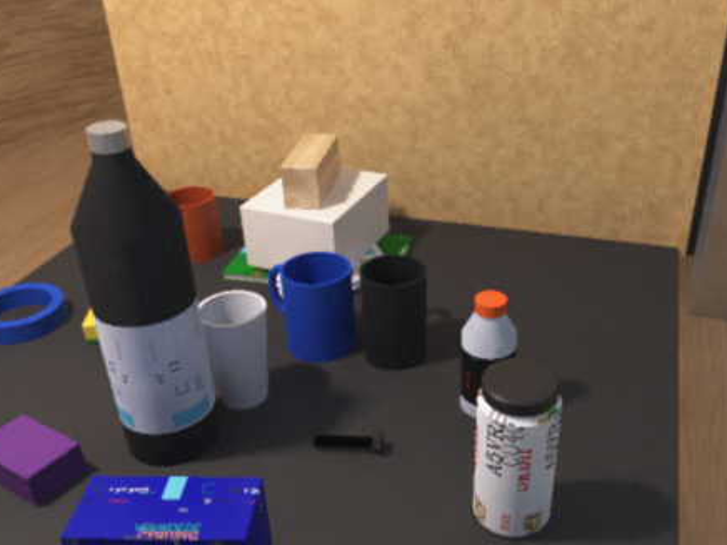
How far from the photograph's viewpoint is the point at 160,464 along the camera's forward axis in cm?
75.3

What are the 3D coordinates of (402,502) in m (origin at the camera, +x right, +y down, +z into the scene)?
(0.035, 0.203, 0.696)

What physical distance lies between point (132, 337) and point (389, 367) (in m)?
0.290

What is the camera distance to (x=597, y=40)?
39.23 inches

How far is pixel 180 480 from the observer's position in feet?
2.044

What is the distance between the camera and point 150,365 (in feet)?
2.292

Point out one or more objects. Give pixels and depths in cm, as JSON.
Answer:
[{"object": "jar", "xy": [516, 445], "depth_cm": 59.8}, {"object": "box", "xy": [170, 544], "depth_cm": 57.5}, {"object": "mug", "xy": [315, 307], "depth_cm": 85.3}]

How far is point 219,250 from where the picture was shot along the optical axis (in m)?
1.119

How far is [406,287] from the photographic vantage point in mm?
818

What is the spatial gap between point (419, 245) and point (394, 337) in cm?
30.0

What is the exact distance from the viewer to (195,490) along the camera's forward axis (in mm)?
612

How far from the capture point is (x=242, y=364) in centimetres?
79.0

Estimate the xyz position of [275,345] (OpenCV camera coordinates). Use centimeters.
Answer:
(-9.9, 8.5, 92.1)
